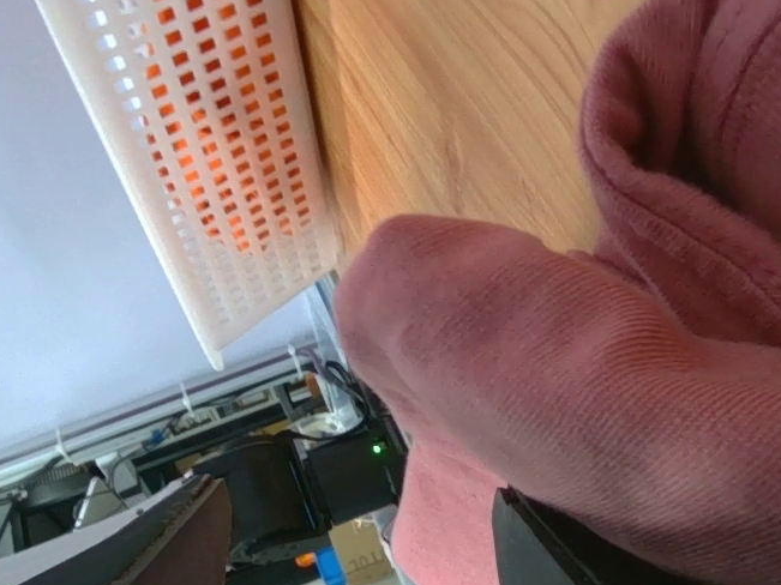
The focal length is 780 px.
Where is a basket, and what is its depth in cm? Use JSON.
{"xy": [170, 26], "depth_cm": 33.4}
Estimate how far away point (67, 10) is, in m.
0.304
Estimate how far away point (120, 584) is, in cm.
8.8
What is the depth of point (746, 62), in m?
0.090
